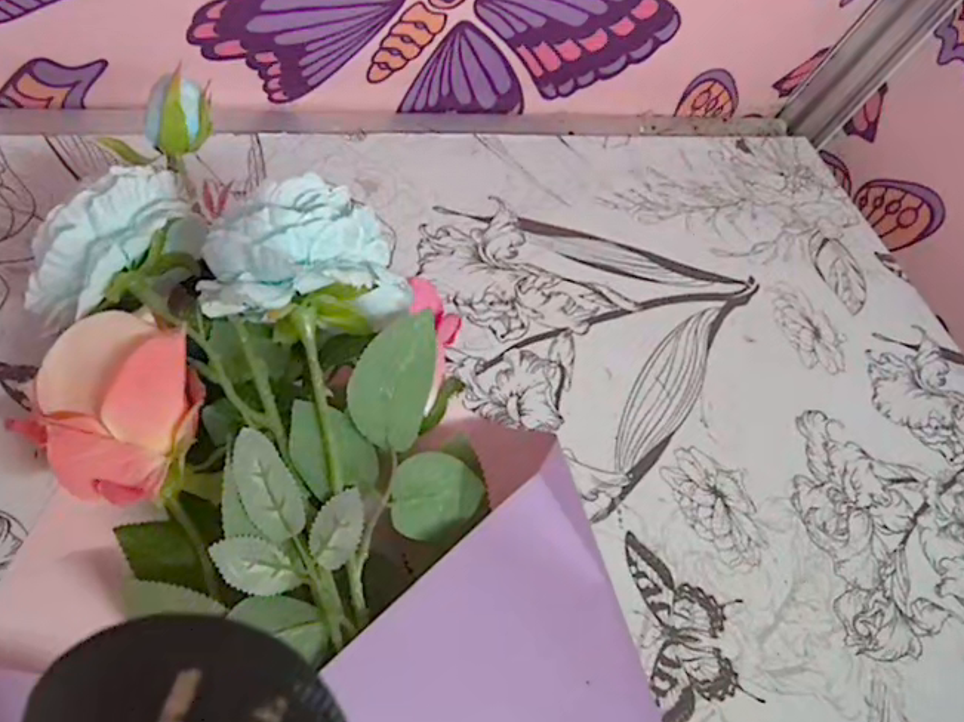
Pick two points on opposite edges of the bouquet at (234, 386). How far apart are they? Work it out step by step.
True size ≈ 13.5 cm
Opposite edges: (115, 505), (389, 232)
Apparent size = sqrt((389 - 115)^2 + (505 - 232)^2) = 387 px
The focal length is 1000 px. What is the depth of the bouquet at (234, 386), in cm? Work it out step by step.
Distance = focal length * true size / apparent size = 1000 * 13.5 / 387 = 34.9 cm
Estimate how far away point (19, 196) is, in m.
0.448
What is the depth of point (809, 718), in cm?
45.9
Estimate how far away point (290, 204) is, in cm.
35.7
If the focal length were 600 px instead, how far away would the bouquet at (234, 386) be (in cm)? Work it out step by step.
Distance = focal length * true size / apparent size = 600 * 13.5 / 387 = 20.9 cm
